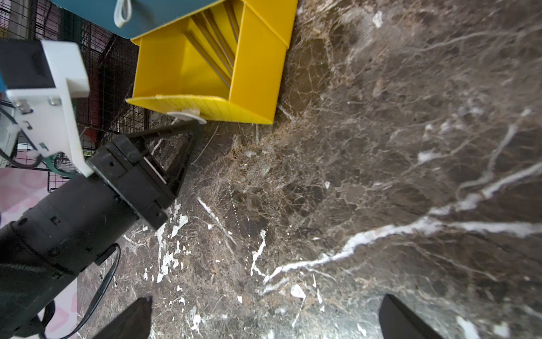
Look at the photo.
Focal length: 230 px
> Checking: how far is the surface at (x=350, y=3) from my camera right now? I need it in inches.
approx. 7.5 inches
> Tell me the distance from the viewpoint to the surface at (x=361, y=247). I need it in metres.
approx. 0.166 metres
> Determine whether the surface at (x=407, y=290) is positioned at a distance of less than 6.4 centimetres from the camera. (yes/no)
no
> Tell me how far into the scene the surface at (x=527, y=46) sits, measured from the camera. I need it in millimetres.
approx. 130 millimetres
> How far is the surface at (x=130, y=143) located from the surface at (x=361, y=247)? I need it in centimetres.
approx. 18.5 centimetres
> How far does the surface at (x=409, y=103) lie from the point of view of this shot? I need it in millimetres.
approx. 159 millimetres
